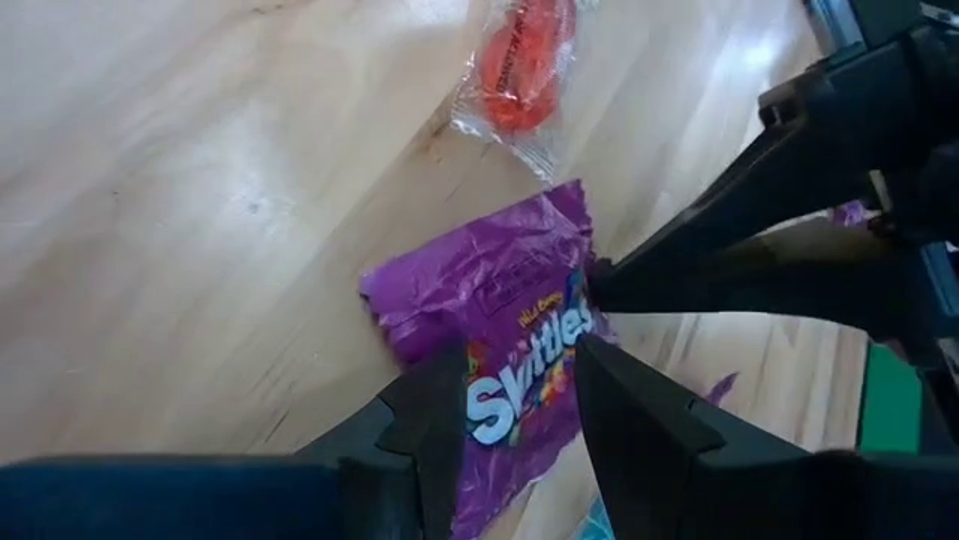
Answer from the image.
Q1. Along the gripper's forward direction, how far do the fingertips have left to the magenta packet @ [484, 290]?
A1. Approximately 0.006 meters.

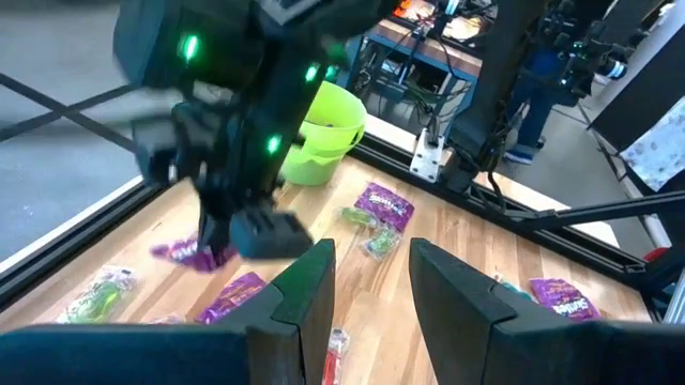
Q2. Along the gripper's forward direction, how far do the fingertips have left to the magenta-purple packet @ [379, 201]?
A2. Approximately 0.418 meters.

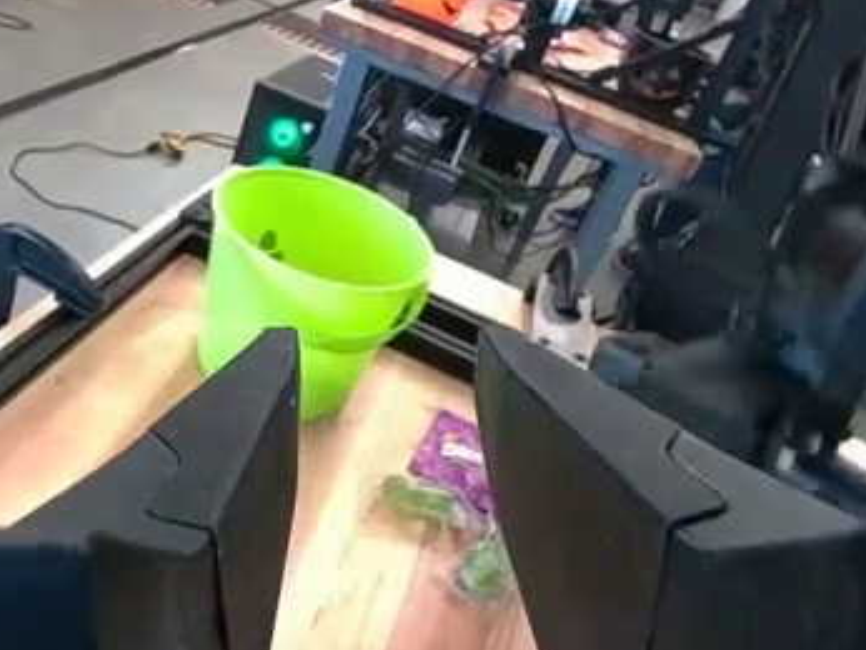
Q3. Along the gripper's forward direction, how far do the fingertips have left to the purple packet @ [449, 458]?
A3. Approximately 0.346 meters.

